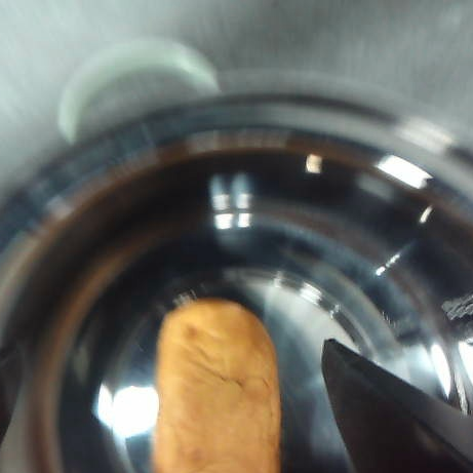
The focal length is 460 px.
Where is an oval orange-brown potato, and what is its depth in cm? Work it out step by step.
Location: (218, 430)
Edge pixels: (159, 395), (278, 395)
Apparent size = 278 - 159 = 119 px
Real size ≈ 4.5 cm
Distance = focal length * real size / apparent size = 460 * 4.5 / 119 = 17.4 cm
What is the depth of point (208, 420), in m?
0.17
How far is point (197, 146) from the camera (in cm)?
18.4
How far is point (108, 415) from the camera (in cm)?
23.9
